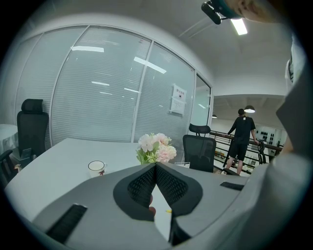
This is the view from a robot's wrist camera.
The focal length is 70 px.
Depth estimate for point (208, 135), please. (in meters) A rough figure will do. Answer in JSON. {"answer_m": 1.98}
Of point (197, 73) and the pink flowers at pixel (155, 146), which is a longer way from the camera? Answer in JSON. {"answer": "point (197, 73)"}
camera to point (208, 162) distance pls
(in meters) A rough figure will do. Answer in JSON. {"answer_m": 0.85}
Estimate the distance that separates the pink flowers at pixel (155, 146) and point (208, 135). (in meters) A rough figure will do. Answer in JSON. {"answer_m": 2.40}
What's the z-distance of point (143, 58) from the camera? (in meters) A rough figure will do. Answer in JSON. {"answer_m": 0.84}
